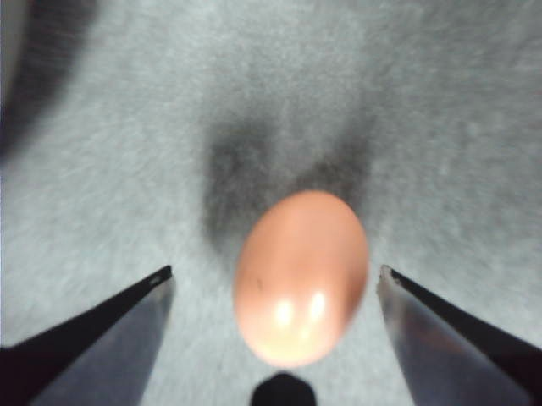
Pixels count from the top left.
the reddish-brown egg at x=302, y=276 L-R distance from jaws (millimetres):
right: 7
